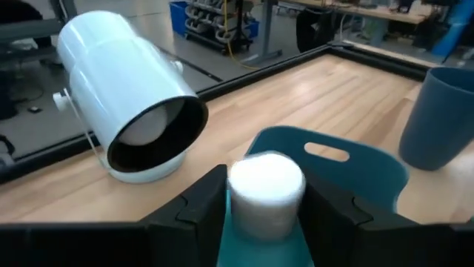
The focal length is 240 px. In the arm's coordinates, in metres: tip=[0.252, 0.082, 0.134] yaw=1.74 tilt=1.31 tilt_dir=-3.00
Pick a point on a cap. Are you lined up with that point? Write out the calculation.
Cap: at (266, 188)
Where the gripper would land if it went straight down: (261, 177)
Error right in the image ~ -0.001 m
Error up in the image ~ -0.019 m
Image right, in the arm's axes = (cos(yaw), sin(yaw)) = (cos(1.74), sin(1.74)) = (-0.168, 0.986)
Image up, in the arm's axes = (-sin(yaw), cos(yaw)) = (-0.986, -0.168)
Move = error right * image right + error up * image up = -0.001 * (-0.168, 0.986) + (-0.019) * (-0.986, -0.168) = (0.019, 0.002) m
Goal = tip + move = (0.252, 0.082) + (0.019, 0.002) = (0.271, 0.084) m
Distance to move = sqrt(0.019**2 + 0.002**2) = 0.019 m
Lined up (within 0.02 m)? 0.019 < 0.02, so yes
